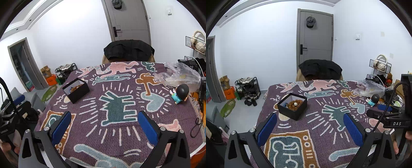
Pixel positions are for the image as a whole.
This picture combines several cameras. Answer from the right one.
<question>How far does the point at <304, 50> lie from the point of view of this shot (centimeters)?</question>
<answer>164.4 cm</answer>
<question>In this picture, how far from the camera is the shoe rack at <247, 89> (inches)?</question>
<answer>57.6 in</answer>
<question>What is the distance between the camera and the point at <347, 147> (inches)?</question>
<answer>8.3 in</answer>
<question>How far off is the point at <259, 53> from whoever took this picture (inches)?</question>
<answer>54.8 in</answer>
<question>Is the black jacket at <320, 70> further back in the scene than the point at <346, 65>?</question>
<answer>No</answer>
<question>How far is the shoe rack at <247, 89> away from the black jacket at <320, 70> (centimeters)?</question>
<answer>173.0 cm</answer>
